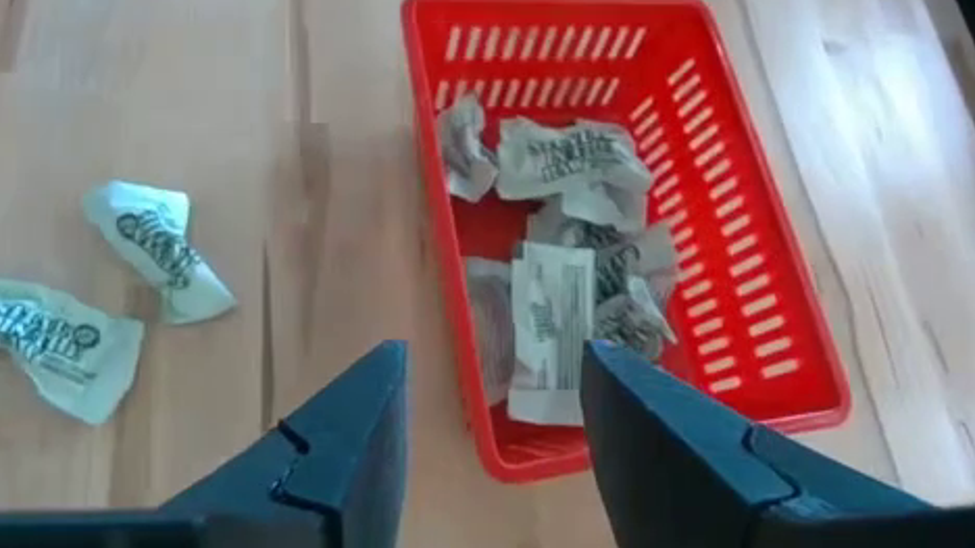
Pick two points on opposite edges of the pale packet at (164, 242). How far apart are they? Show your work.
Physical size ≈ 5.5 cm
Edge pixels: (118, 181), (218, 314)
Size in the image = √((218 - 118)² + (314 - 181)²) = 166 px
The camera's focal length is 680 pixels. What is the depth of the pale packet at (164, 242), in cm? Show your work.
Distance = focal length × physical size / size in the image = 680 × 5.5 / 166 = 22.5 cm
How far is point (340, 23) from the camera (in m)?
0.28
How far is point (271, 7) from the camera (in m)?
0.27
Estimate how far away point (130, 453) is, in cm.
20.3
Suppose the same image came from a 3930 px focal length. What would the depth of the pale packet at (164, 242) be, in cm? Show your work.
Distance = focal length × physical size / size in the image = 3930 × 5.5 / 166 = 130.2 cm
